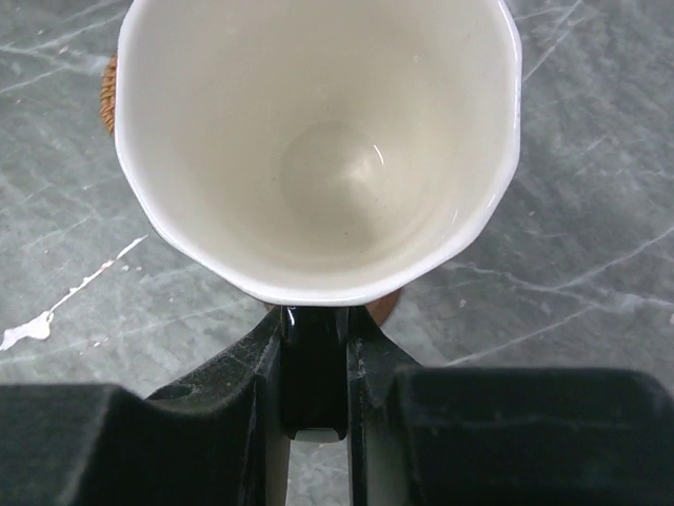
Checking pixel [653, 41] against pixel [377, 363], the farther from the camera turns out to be pixel [653, 41].
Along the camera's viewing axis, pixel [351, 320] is 0.118 meters out.
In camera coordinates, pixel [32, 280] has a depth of 0.288 meters.
